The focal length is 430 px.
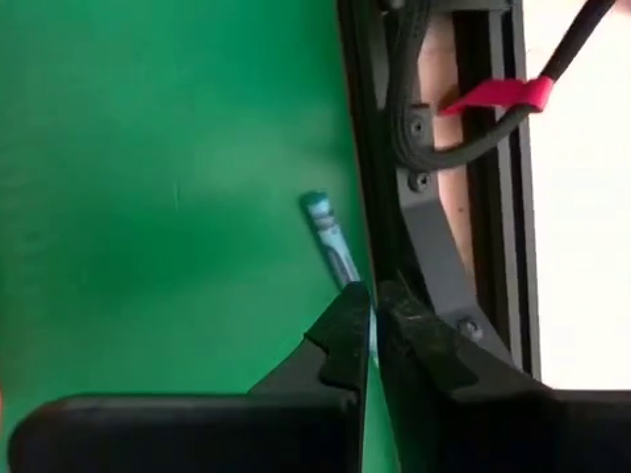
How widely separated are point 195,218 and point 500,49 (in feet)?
0.454

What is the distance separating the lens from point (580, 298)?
0.227 meters

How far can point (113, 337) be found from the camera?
15.0 centimetres

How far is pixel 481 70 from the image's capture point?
0.569 ft

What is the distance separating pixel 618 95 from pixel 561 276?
101 millimetres

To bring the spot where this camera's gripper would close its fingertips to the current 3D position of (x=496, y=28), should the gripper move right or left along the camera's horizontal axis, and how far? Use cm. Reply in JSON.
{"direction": "right", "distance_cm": 5.7}

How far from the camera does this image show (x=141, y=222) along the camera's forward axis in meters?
0.147

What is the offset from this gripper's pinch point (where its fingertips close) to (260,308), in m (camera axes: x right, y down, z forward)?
(-0.037, 0.010, 0.059)

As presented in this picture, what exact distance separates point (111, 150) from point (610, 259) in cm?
25.2

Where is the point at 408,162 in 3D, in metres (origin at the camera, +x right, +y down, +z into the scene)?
(0.034, -0.027, 0.153)

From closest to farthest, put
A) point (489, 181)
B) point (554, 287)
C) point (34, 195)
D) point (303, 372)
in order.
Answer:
point (303, 372)
point (34, 195)
point (489, 181)
point (554, 287)

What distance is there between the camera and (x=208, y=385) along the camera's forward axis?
0.165 metres

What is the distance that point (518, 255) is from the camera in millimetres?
197

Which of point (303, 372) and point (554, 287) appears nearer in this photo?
point (303, 372)

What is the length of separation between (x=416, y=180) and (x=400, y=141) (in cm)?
1.5

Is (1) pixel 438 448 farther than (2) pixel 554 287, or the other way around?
(2) pixel 554 287

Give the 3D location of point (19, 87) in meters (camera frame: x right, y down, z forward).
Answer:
(-0.087, -0.044, 0.130)

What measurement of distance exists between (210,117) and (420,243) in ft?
0.284

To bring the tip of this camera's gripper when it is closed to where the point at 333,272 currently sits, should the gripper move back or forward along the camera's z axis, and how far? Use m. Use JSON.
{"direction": "forward", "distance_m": 0.068}

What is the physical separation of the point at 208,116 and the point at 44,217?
61mm

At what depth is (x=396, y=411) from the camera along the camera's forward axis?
0.283 ft

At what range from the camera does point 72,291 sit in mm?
143

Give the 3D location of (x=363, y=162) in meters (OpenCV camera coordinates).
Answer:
(0.019, -0.030, 0.171)

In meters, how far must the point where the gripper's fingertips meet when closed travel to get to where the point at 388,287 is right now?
0.009

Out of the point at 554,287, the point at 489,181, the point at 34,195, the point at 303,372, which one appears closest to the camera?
the point at 303,372

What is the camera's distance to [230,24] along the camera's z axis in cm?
14.7

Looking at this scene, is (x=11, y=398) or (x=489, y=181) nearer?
(x=11, y=398)
